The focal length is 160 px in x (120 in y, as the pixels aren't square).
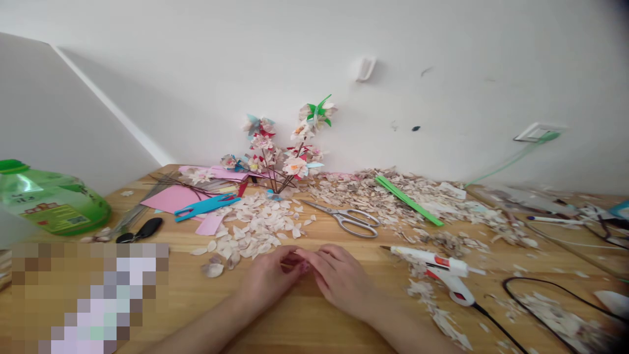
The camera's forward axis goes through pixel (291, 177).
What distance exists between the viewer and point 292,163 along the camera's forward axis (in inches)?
16.81

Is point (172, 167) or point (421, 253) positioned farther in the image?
point (172, 167)

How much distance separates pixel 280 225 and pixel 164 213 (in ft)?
0.951

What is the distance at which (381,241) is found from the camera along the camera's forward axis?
0.361 metres

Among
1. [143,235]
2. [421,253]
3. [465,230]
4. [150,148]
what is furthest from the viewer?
[150,148]

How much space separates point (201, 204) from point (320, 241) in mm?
318

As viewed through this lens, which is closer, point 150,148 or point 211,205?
point 211,205

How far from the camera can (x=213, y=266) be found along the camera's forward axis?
0.281 metres

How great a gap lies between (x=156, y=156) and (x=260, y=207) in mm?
506

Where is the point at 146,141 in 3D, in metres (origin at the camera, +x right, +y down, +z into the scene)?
(-0.520, -0.170, 0.558)

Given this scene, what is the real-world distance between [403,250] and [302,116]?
1.584 feet

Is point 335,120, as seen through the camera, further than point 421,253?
Yes

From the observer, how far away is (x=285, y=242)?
0.337 meters

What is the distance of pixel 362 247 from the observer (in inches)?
13.56

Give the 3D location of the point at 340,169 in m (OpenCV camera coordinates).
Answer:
(0.196, -0.038, 0.632)

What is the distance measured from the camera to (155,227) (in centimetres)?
34.4

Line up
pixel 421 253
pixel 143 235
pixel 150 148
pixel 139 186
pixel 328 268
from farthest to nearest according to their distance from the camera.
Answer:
pixel 150 148, pixel 139 186, pixel 143 235, pixel 421 253, pixel 328 268

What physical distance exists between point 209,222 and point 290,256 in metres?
0.215

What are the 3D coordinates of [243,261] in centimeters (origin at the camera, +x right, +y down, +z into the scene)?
(-9.2, 21.3, 29.7)

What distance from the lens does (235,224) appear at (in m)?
0.373

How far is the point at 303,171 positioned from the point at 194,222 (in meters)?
0.312

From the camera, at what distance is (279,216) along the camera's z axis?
1.318 ft

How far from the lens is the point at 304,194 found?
0.502 metres
